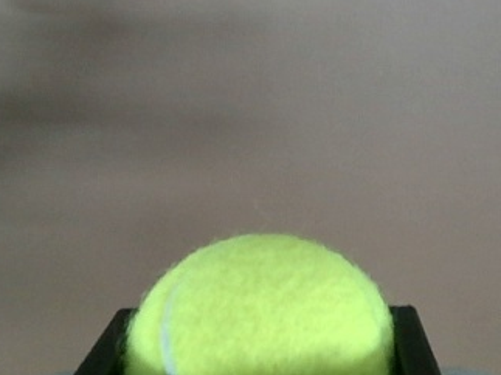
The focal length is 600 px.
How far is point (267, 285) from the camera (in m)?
0.142
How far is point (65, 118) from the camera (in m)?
0.611
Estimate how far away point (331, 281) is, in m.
0.144
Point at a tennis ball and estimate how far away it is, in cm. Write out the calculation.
Position in the image: (259, 358)
Opposite edges: (124, 357), (391, 357)
Size in pixels = 391 - 124 = 267 px
Physical size ≈ 5.9 cm
Distance = focal length · physical size / size in pixels = 600 · 5.9 / 267 = 13.3 cm
